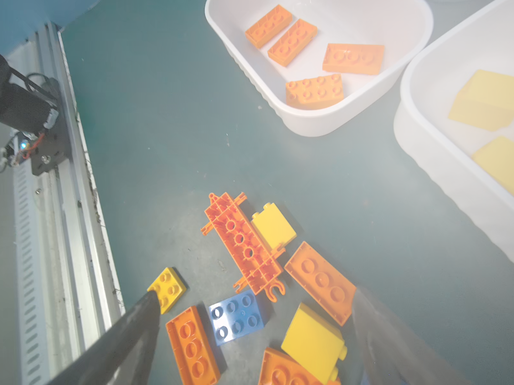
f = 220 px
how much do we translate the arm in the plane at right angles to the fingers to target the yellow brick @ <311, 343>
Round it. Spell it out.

Five centimetres right and ten centimetres down

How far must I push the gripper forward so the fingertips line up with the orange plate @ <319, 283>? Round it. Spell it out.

Seven centimetres

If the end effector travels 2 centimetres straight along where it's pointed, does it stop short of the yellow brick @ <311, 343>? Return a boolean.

True

